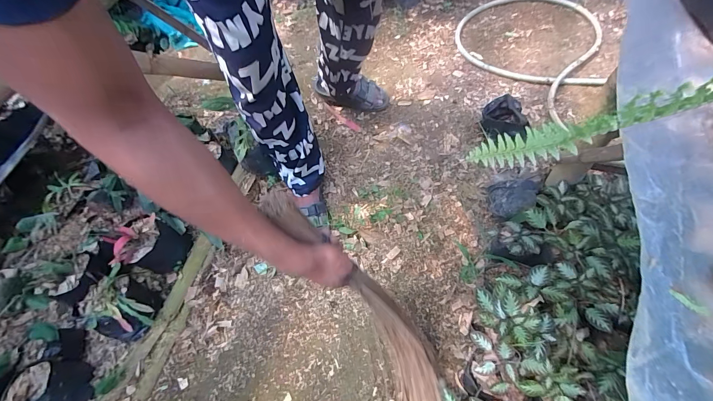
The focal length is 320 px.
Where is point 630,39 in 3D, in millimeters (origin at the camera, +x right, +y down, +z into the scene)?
(233, -137, 273)

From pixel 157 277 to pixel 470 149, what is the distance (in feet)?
3.31

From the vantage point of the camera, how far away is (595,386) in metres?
0.62

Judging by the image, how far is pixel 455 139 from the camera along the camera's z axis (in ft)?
3.50

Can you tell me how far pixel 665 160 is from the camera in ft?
0.67

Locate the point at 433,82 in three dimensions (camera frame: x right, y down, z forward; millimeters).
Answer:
(292, -447, 1216)

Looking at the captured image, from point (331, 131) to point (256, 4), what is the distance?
643 millimetres

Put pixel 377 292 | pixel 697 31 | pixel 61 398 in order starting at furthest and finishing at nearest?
pixel 61 398, pixel 377 292, pixel 697 31

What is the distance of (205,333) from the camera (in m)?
0.82

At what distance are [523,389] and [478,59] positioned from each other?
112.1cm

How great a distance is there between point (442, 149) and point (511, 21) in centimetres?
77.2

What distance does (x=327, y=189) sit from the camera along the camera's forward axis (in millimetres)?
1034

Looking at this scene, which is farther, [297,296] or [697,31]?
[297,296]

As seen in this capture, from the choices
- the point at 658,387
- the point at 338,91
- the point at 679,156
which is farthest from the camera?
the point at 338,91

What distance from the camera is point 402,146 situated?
1077 millimetres

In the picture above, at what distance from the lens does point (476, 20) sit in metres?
1.39

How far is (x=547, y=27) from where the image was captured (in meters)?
1.33

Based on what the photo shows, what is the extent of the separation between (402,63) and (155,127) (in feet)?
3.84

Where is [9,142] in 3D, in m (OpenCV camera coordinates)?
(-1.192, -0.201, 1.106)

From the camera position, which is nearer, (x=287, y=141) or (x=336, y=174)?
(x=287, y=141)

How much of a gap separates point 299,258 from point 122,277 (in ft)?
2.06

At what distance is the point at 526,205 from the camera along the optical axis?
33.10 inches

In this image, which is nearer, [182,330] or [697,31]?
[697,31]
